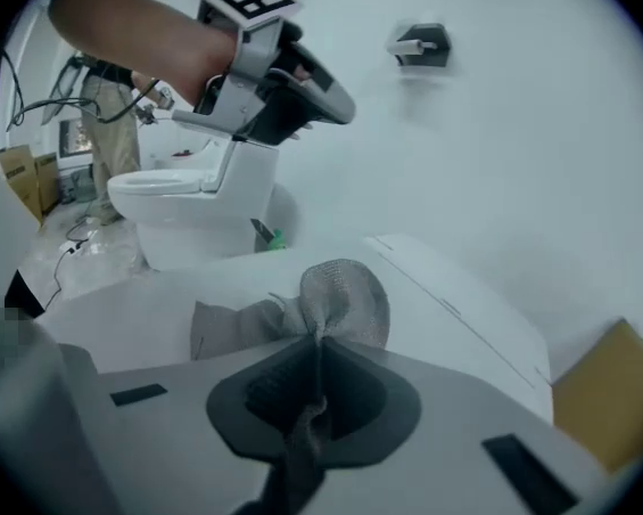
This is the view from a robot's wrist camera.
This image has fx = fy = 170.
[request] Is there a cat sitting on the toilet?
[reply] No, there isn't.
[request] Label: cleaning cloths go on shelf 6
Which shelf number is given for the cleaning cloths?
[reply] The cleaning cloths go on shelf 6.
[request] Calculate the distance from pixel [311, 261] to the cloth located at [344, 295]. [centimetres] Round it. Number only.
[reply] 9
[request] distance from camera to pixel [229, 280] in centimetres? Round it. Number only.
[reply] 15
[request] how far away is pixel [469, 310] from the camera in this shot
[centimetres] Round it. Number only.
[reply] 20
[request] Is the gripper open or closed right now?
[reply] It looks closed, pinching the grey fabric.
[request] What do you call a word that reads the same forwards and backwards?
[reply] A palindrome.
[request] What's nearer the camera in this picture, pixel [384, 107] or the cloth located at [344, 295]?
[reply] cloth located at [344, 295]
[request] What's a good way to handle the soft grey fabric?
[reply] Grip it firmly and avoid snagging it.
